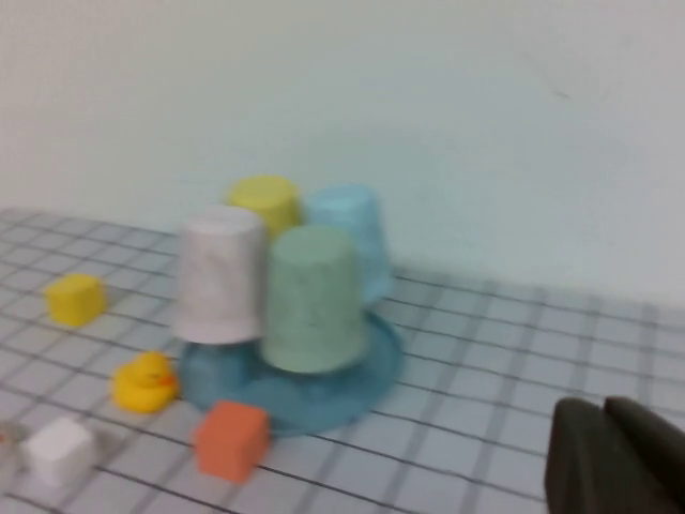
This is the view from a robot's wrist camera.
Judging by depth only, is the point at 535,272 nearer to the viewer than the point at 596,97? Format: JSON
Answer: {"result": false}
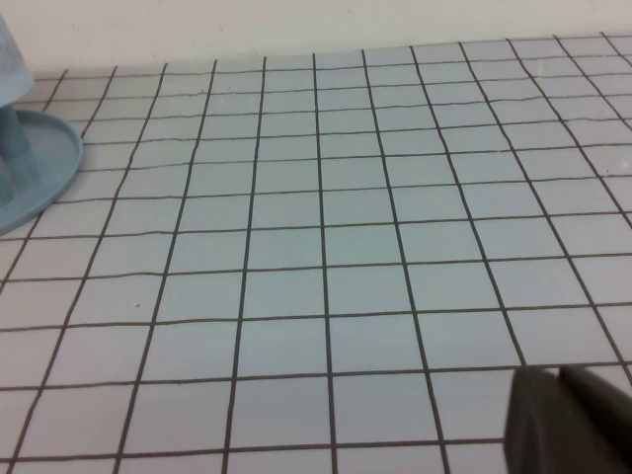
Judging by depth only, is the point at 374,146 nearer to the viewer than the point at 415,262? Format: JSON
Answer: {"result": false}
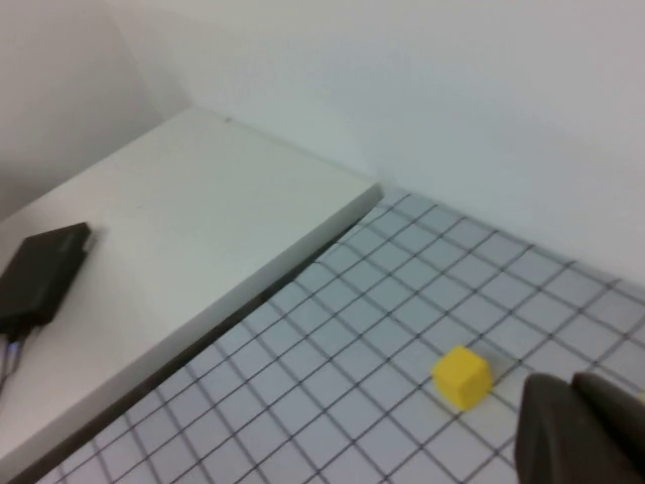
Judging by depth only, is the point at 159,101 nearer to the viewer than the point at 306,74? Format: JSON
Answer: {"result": false}
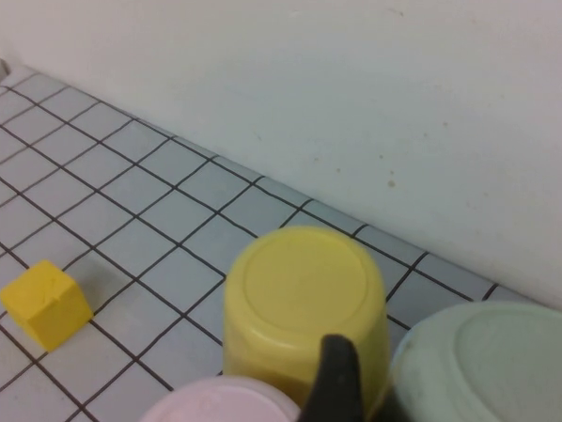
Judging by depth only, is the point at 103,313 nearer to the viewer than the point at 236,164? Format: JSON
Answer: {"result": true}
